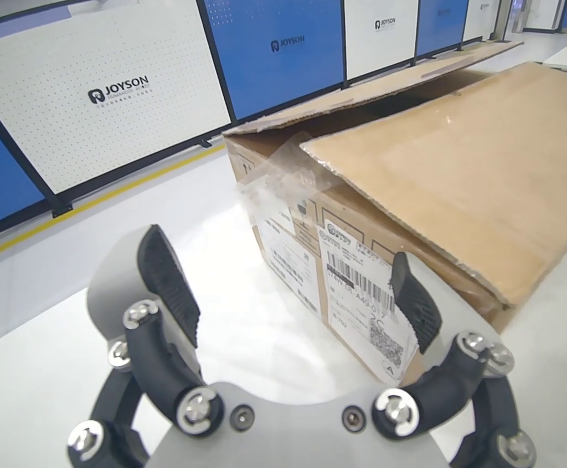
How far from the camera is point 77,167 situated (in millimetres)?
1939

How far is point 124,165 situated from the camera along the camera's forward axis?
2115mm

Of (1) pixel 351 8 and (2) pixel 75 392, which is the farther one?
(1) pixel 351 8

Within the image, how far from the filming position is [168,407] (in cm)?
6.8

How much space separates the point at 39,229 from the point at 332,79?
2971mm

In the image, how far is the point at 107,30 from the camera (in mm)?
1674

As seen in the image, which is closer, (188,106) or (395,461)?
(395,461)

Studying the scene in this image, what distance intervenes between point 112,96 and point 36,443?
2.234 m

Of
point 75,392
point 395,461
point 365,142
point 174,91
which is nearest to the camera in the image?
point 395,461

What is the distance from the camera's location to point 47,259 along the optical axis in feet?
5.074

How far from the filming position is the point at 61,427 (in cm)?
23.3

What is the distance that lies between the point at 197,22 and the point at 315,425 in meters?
2.572

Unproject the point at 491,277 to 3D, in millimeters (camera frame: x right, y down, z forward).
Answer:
(72, 15, 86)

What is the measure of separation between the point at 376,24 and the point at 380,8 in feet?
0.520

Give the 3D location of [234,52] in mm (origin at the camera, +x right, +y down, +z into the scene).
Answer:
(-414, -1517, 2181)

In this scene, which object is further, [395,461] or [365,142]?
[365,142]

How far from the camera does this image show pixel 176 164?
2.224 metres

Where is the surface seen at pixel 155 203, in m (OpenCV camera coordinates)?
(-0.860, -0.206, 1.808)

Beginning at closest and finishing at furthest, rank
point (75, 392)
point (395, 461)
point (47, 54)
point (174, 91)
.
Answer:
point (395, 461), point (75, 392), point (47, 54), point (174, 91)

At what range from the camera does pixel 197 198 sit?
5.803 ft

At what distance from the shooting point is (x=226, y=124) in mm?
2437

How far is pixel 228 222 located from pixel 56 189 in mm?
2186

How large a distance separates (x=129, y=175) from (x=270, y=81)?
1.517 meters
